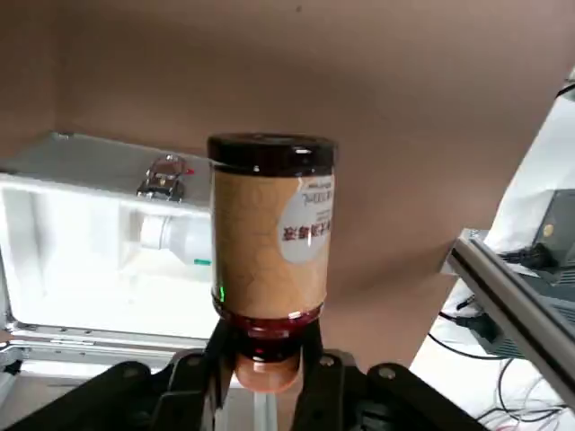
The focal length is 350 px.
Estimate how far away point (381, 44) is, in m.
0.331
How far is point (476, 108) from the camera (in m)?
0.373
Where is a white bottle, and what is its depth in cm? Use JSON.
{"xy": [186, 233], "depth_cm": 27.3}
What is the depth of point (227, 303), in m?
0.124
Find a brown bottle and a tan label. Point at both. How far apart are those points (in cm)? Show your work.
Brown bottle: at (272, 180), depth ≈ 10.5 cm
Tan label: at (272, 222), depth ≈ 10.9 cm
Gap in the image plane ≈ 1.3 cm
Depth gap = 10.9 − 10.5 = 0.4 cm
Total distance = √(gap in the image plane² + depth gap²) = √(1.3² + 0.4²) = 1.4 cm
